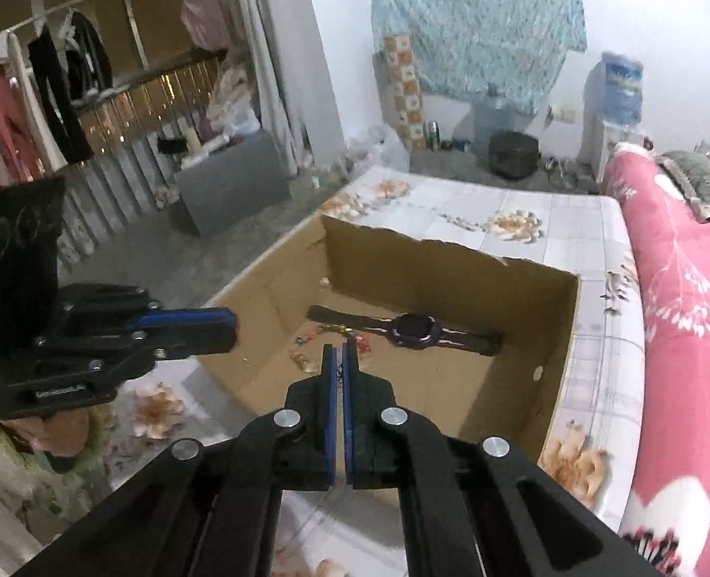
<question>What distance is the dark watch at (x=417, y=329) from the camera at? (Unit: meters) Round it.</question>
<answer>Approx. 0.4 meters.</answer>
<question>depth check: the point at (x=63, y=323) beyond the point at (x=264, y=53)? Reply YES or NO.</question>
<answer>NO.</answer>
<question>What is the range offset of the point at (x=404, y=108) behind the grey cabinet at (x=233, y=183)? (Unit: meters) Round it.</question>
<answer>Approx. 0.3 meters.</answer>
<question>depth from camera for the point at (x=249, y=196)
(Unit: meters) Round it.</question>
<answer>Approx. 1.6 meters.</answer>
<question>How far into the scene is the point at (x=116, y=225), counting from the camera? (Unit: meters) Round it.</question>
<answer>Approx. 2.0 meters.</answer>
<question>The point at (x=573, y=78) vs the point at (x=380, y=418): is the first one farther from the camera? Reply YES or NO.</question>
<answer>YES.</answer>
